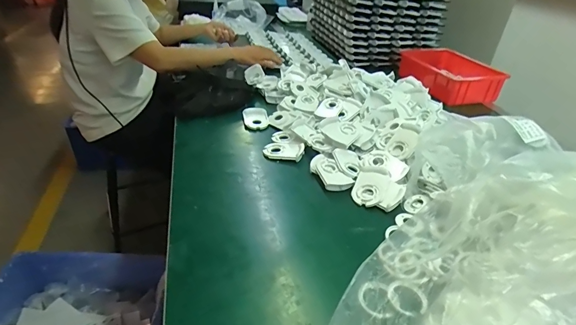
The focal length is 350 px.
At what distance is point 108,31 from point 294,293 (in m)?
0.904

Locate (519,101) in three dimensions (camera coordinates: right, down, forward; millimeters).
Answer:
(1243, -329, 1863)

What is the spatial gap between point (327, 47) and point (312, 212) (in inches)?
39.54

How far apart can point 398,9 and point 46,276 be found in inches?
59.98

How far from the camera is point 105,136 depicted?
119.6 centimetres

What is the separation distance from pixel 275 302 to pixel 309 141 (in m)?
0.386

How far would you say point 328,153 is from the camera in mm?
718

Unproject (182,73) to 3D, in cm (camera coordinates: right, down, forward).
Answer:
(-31.8, -26.7, 104.5)

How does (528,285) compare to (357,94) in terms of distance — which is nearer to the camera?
(528,285)

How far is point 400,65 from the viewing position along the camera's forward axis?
4.133 ft

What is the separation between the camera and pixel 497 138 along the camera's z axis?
0.627 metres

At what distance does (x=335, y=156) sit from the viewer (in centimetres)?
70.4

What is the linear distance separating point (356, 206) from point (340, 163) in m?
0.107

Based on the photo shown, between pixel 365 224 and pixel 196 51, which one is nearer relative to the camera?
pixel 365 224

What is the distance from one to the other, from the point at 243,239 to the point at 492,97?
3.154 ft

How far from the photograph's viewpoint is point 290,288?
1.484 ft

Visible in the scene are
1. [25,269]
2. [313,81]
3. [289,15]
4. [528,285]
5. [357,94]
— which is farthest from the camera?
[289,15]

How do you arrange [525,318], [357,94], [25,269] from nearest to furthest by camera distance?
[525,318] < [357,94] < [25,269]

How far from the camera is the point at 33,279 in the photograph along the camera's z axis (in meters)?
1.168

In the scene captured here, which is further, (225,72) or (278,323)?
(225,72)

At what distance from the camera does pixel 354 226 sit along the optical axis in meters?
0.567

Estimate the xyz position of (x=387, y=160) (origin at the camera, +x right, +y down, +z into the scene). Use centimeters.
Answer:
(19.5, -0.4, 68.2)

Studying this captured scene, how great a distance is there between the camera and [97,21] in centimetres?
92.5
